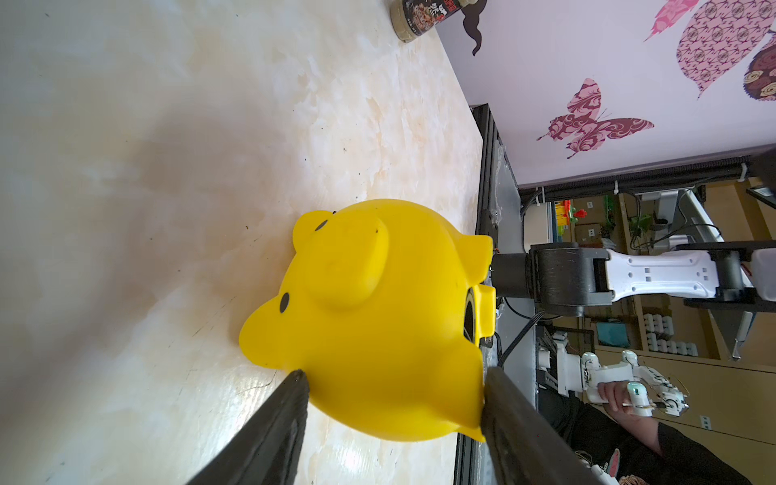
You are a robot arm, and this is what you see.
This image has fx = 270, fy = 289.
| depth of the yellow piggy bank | 98 mm. |
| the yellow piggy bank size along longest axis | 136 mm. |
